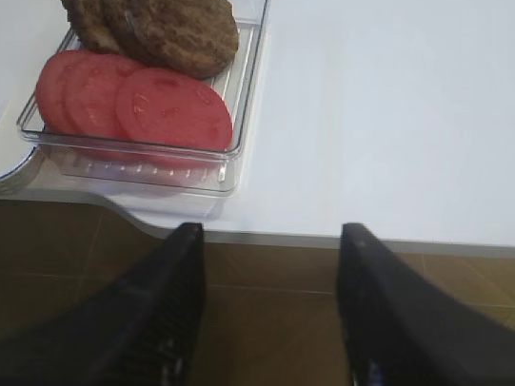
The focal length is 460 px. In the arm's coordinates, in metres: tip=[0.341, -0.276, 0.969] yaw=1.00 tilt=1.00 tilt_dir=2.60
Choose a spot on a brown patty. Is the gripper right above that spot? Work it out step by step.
Brown patty: at (181, 19)
Going straight down, the gripper lands at: (283, 376)
Error right in the picture ≈ -0.071 m
Error up in the picture ≈ 0.238 m
Picture right, in the arm's axes = (cos(yaw), sin(yaw)) = (cos(1.00), sin(1.00)) = (0.540, 0.841)
Picture up, in the arm's axes = (-sin(yaw), cos(yaw)) = (-0.841, 0.540)
Move = error right * picture right + error up * picture up = -0.071 * (0.540, 0.841) + 0.238 * (-0.841, 0.540) = (-0.238, 0.069) m
Goal = tip + move = (0.341, -0.276) + (-0.238, 0.069) = (0.103, -0.207) m
Length of the move = sqrt((-0.238)^2 + 0.069^2) = 0.248 m
Lined up (within 0.02 m)? 0.248 >= 0.02, so no
